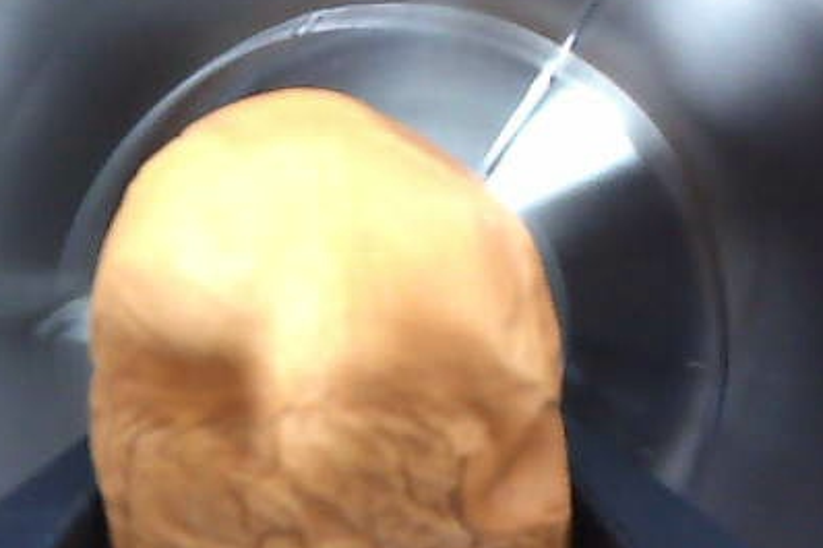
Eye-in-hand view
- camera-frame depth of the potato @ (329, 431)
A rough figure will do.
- 8 cm
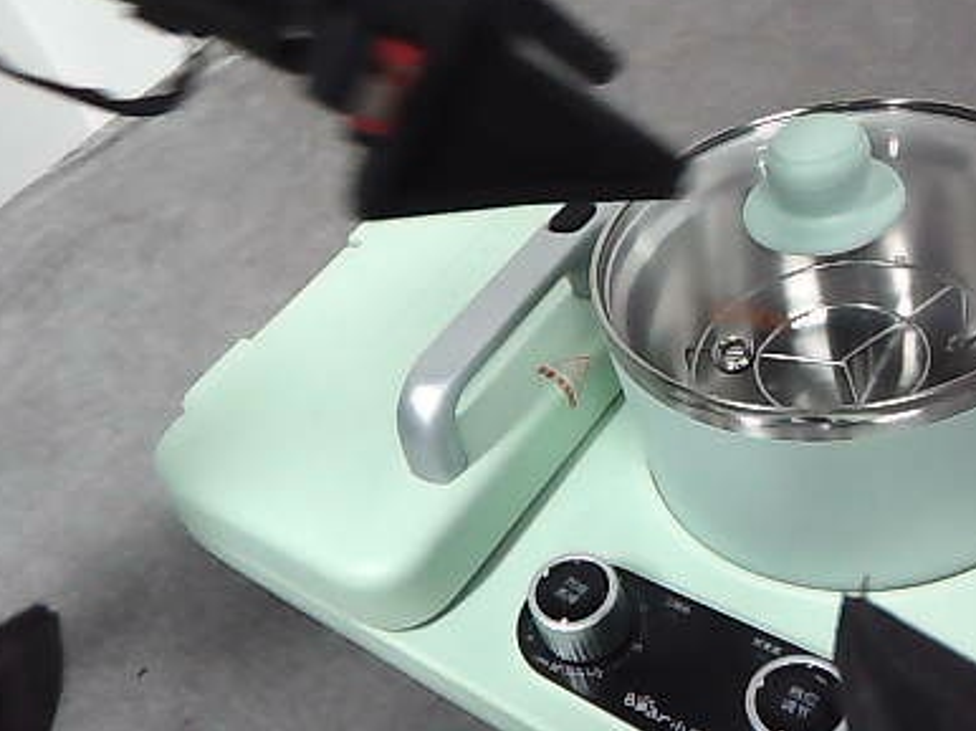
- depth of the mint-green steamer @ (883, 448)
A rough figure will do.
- 33 cm
